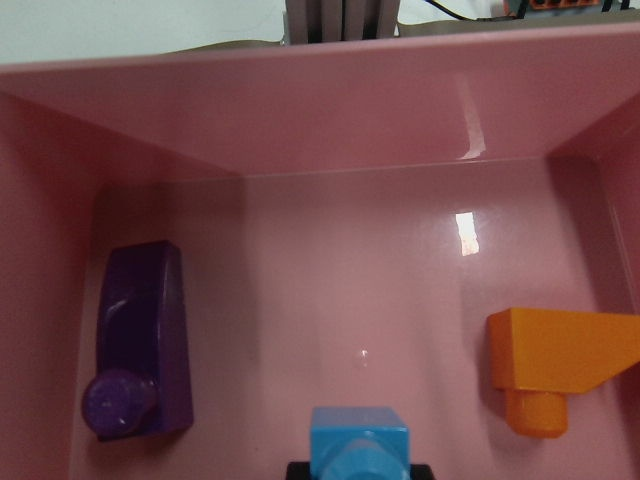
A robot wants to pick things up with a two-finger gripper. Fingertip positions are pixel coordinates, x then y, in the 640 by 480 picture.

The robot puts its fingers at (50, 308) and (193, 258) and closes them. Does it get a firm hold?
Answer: No

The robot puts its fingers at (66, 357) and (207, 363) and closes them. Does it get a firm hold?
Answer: Yes

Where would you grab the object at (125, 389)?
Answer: [[78, 342], [190, 322]]

